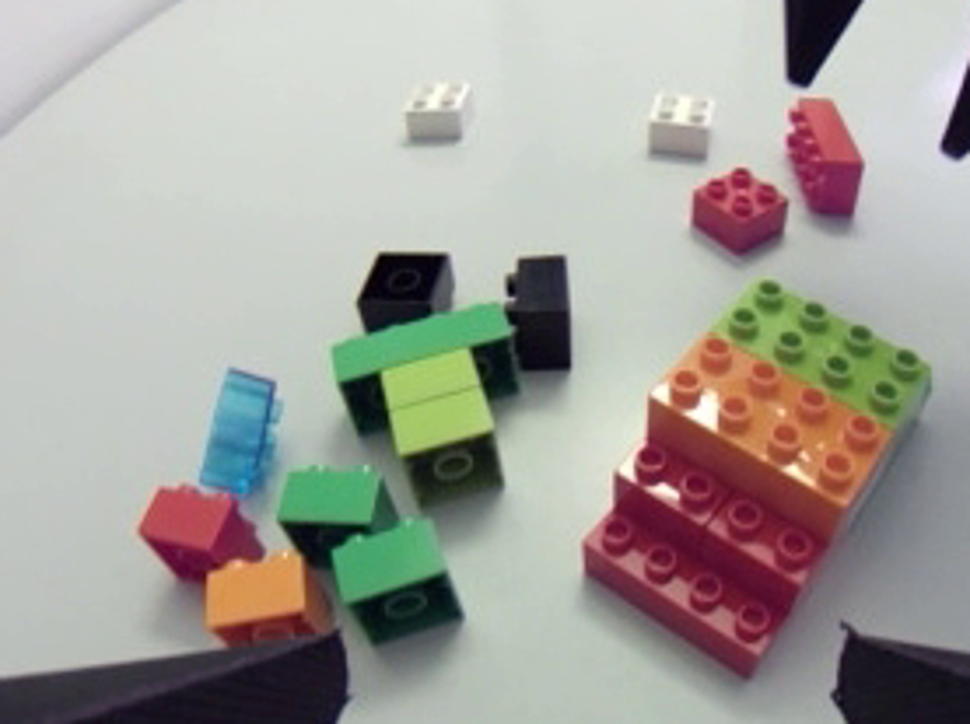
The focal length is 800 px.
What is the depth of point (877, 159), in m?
0.39
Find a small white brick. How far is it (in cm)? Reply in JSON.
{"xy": [681, 117], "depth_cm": 38.1}
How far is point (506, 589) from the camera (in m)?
0.25
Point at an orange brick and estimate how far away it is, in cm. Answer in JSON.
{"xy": [758, 424], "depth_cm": 21.2}
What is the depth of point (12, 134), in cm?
48.8
